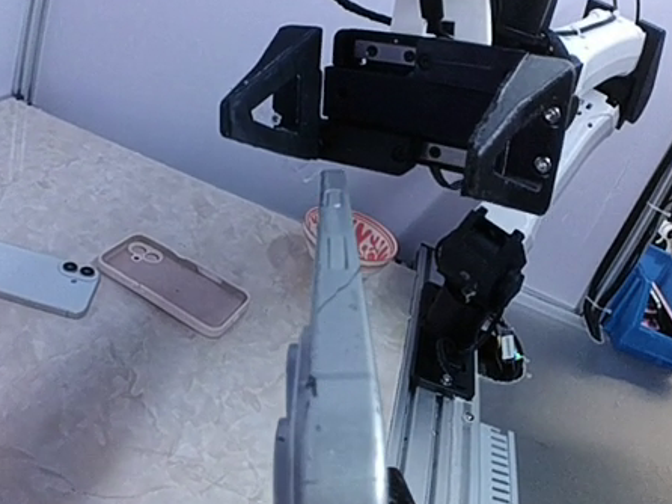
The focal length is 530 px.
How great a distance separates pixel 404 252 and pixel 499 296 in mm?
280

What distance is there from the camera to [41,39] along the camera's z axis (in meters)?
0.776

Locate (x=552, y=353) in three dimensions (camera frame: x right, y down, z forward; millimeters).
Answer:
(283, 135, 653)

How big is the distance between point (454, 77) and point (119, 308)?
0.370 meters

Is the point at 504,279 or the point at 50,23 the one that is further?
the point at 50,23

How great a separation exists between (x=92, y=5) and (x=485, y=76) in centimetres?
75.9

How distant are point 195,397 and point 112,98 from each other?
591mm

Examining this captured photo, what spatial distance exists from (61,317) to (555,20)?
26.37 inches

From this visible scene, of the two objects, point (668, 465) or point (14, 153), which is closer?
point (668, 465)

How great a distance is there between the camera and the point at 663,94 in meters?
0.620

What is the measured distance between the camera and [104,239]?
540 mm

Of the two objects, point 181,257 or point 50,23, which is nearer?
point 181,257

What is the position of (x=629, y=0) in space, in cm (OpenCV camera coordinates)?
(39.0, -32.8, 57.7)

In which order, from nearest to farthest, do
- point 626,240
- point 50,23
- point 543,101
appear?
point 543,101 → point 626,240 → point 50,23

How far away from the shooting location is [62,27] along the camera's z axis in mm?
762

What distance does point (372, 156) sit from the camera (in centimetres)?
25.6

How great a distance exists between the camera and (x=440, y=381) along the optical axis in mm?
519

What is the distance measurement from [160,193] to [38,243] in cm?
19.9

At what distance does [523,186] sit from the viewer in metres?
0.212

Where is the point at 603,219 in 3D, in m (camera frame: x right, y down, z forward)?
(0.394, -0.044, 0.717)

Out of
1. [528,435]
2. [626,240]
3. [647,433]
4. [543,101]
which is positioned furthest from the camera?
[626,240]

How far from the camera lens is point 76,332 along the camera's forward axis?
419mm

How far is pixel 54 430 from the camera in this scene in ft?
1.090
